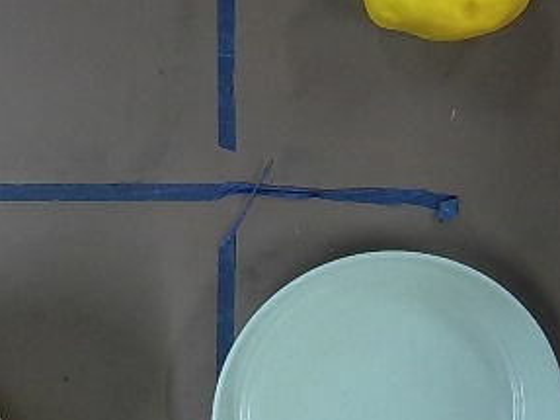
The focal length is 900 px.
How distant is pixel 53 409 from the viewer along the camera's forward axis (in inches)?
20.54

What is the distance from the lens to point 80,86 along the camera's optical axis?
50.1 cm

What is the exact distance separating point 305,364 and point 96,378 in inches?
4.78

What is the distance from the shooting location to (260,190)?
51.7 centimetres

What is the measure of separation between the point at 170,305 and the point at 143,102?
0.12 metres

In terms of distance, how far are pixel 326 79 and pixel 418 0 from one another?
0.07m

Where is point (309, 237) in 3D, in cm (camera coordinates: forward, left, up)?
(52.2, -1.7, -1.6)

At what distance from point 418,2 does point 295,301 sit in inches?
6.91

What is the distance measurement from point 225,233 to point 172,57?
0.342 feet

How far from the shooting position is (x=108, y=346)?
0.52m

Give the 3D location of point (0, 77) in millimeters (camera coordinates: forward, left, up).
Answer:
(497, 157, 75)

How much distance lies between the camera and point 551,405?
1.741 feet

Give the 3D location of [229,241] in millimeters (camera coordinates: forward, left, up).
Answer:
(519, 29, -18)

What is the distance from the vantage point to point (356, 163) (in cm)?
51.9

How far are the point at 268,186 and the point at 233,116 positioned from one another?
4.5cm

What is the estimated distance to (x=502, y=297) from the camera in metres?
0.52

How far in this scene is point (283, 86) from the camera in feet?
1.68

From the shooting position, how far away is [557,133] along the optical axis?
52.6 cm
